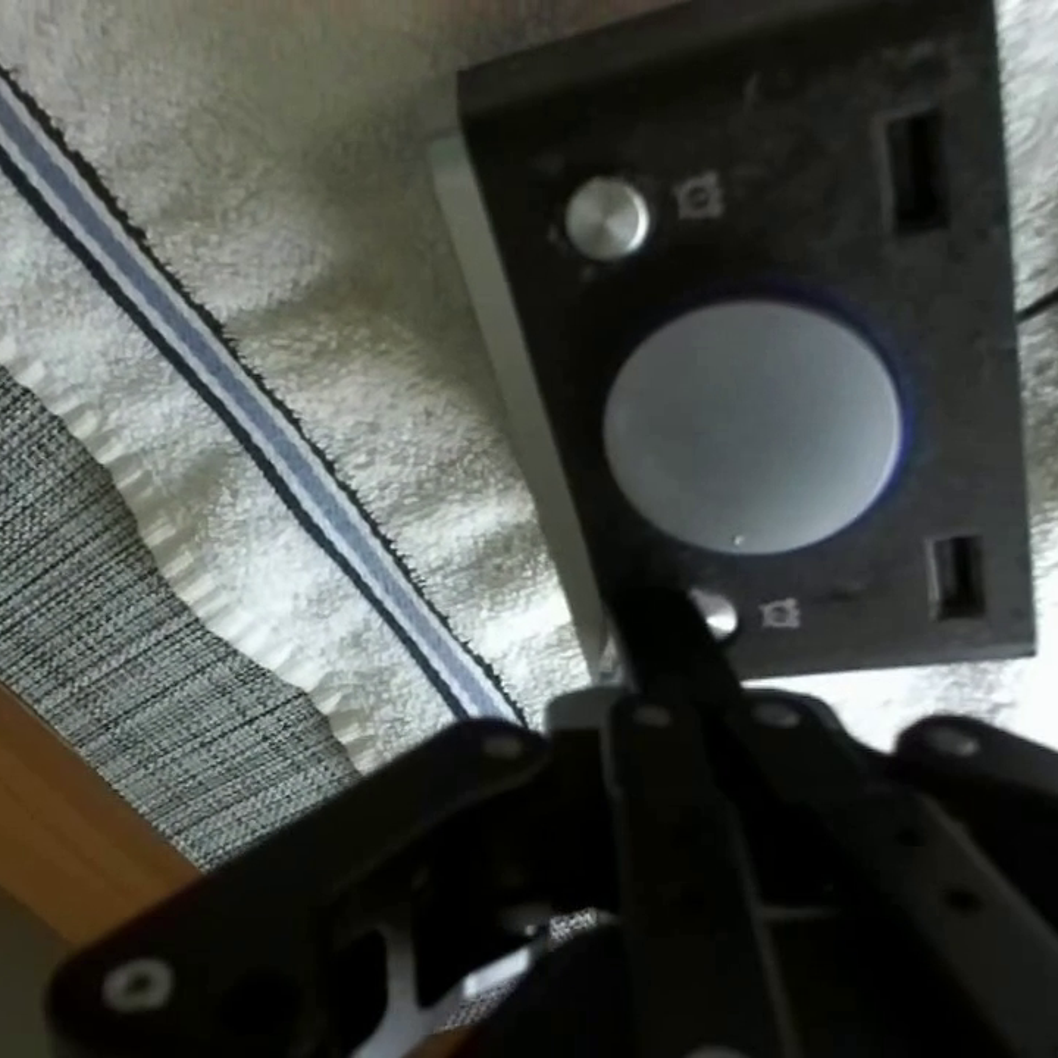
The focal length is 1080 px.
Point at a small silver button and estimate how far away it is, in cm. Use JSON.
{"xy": [609, 218], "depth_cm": 13.5}
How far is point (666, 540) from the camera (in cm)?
16.0
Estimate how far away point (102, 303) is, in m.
0.234
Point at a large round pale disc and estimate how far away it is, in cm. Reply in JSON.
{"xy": [754, 425], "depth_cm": 14.3}
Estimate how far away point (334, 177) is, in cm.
20.8
